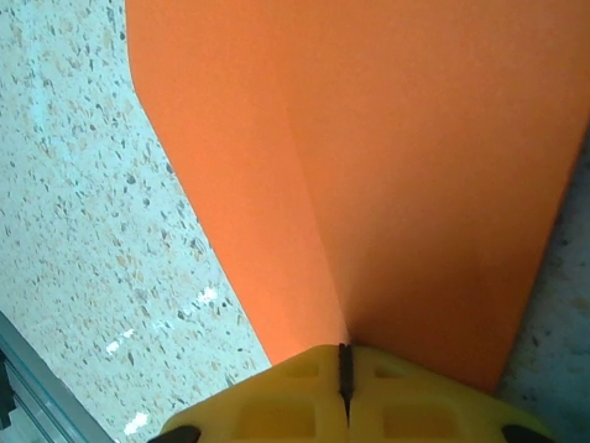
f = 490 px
How do I get my jaws over to the orange paper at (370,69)? Need all three directions. No need to be exact. Write numbers in words.
zero centimetres to the right, then six centimetres up, then zero centimetres forward
